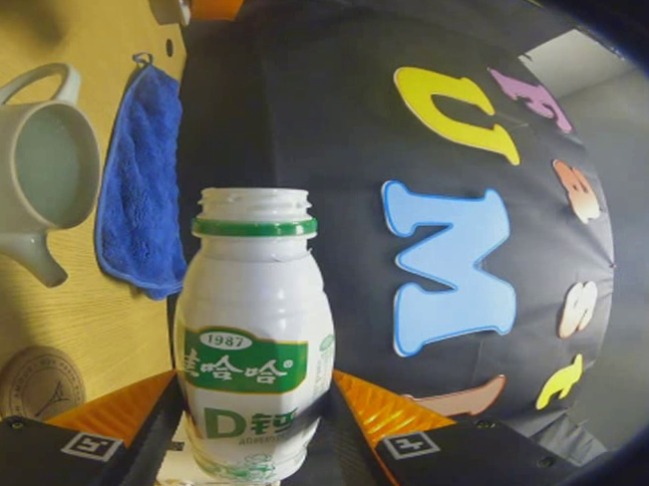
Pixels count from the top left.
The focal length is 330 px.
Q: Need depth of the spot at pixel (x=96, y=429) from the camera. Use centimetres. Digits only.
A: 6.6
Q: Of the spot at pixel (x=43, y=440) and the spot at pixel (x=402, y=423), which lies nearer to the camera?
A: spot at pixel (x=43, y=440)
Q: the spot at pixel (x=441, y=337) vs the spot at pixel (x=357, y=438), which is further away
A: spot at pixel (x=441, y=337)
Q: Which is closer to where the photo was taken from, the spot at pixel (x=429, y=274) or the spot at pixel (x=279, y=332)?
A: spot at pixel (x=279, y=332)
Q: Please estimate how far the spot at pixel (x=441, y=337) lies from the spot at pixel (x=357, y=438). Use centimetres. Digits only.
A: 49.5
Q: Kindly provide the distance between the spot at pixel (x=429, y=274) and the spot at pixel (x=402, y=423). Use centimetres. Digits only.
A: 48.1
